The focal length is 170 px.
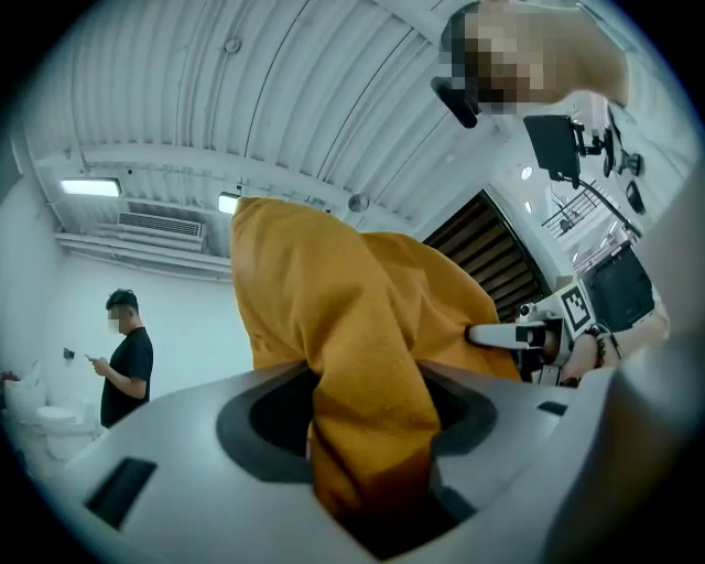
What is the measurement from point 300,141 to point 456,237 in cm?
234.2

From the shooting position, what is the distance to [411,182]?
1.734m

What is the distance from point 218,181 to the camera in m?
1.244

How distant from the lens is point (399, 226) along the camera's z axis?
6.653ft

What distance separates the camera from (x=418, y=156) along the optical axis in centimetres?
146.9

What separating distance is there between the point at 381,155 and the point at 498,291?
2.984 m

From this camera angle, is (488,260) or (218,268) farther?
(488,260)

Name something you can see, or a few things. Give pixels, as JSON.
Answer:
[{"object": "orange pillow", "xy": [354, 354]}]

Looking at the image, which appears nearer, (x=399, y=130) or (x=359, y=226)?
(x=399, y=130)

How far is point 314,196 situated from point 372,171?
0.634 m

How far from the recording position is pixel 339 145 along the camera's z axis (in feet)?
4.211

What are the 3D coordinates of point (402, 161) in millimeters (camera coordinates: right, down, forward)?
(495, -1255, 1502)

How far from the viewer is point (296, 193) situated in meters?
1.604

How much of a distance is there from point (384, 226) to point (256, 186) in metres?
1.662

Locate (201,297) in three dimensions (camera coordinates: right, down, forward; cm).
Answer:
(-213.4, 24.5, 180.7)

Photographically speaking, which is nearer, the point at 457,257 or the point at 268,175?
the point at 268,175

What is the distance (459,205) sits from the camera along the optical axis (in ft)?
5.723

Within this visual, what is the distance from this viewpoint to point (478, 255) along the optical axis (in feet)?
7.619
